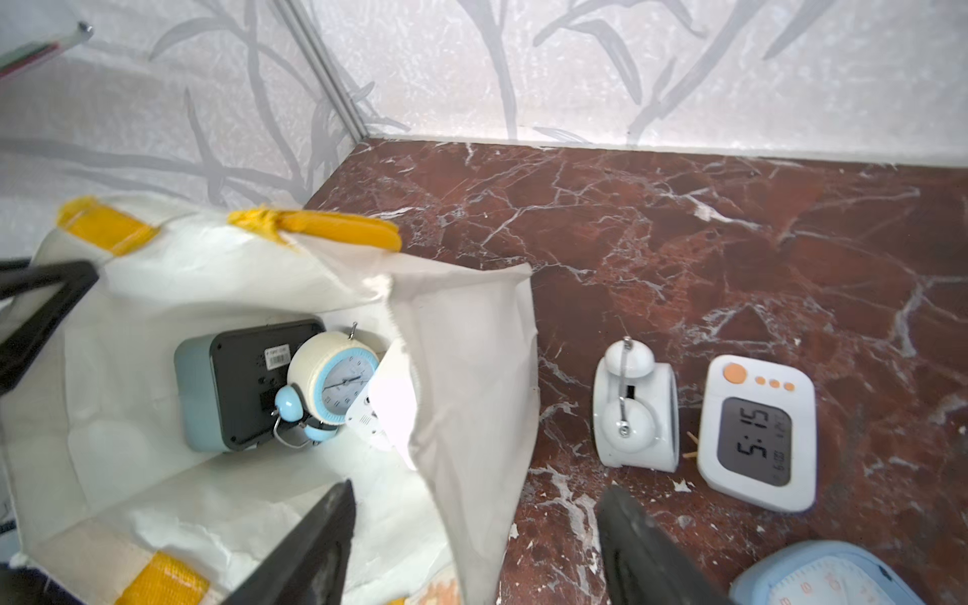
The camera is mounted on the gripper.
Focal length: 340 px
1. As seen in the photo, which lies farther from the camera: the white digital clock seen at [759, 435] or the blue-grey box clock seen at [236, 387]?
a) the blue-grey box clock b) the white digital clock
a)
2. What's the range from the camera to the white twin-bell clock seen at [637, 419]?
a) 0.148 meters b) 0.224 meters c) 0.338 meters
b)
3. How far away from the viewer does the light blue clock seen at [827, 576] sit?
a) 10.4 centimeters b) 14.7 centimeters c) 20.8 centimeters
c)
